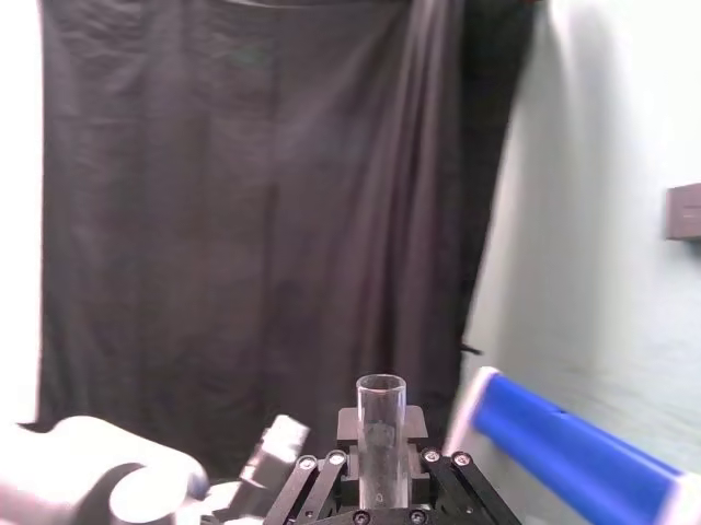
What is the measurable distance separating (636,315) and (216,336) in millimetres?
1027

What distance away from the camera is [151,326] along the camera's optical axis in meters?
1.233

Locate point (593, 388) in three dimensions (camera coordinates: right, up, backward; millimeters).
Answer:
(491, -246, -881)

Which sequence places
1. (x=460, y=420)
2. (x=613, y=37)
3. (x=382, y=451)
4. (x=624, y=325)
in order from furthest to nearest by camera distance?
(x=613, y=37), (x=624, y=325), (x=460, y=420), (x=382, y=451)

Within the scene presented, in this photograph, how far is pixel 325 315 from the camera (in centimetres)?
122.8

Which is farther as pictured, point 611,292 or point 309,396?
point 309,396

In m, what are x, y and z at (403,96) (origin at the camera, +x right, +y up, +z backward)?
(0.125, 0.443, -1.100)

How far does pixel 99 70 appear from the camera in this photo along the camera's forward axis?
3.949 feet

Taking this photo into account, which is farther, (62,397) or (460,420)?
(62,397)

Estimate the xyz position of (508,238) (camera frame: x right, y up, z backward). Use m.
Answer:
(0.452, 0.090, -1.265)

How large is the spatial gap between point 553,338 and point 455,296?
0.918 feet

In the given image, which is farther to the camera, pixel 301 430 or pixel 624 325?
pixel 624 325

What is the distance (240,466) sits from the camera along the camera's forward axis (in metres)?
1.248

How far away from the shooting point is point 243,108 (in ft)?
4.007

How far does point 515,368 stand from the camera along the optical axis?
1.162 m

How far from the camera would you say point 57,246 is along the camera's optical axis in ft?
3.989

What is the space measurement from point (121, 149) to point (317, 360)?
818 millimetres

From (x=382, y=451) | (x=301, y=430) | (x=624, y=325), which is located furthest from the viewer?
(x=624, y=325)

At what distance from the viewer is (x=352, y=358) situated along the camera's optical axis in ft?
3.795

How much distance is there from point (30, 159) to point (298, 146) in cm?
75.7

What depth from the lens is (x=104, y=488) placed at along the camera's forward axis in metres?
0.399

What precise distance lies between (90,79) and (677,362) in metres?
1.536

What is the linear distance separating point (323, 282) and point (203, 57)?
72.5 cm
